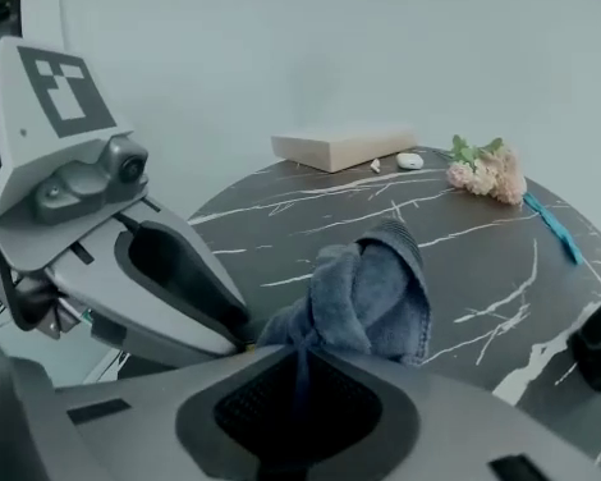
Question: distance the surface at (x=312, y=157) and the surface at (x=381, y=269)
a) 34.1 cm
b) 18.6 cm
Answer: a

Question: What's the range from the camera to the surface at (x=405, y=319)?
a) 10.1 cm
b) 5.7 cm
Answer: a

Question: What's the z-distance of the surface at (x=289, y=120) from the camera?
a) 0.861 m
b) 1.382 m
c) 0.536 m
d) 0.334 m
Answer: a

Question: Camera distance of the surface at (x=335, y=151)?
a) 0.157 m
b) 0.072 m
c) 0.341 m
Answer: c

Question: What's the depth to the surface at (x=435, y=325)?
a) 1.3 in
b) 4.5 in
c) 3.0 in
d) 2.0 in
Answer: b

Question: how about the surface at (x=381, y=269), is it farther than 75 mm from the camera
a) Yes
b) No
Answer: a

